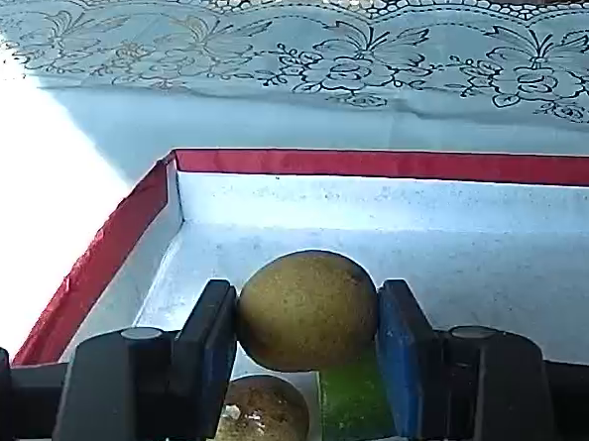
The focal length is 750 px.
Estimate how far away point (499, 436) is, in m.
0.07
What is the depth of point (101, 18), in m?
0.59
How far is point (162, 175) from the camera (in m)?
0.29
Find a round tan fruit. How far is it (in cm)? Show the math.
Location: (304, 312)
Edge pixels: (306, 251), (306, 371)
Span in pixels = 371 - 251 = 120 px
Real span ≈ 2.4 cm
Distance from the camera = focal length × real span / span in pixels = 750 × 2.4 / 120 = 15.0 cm
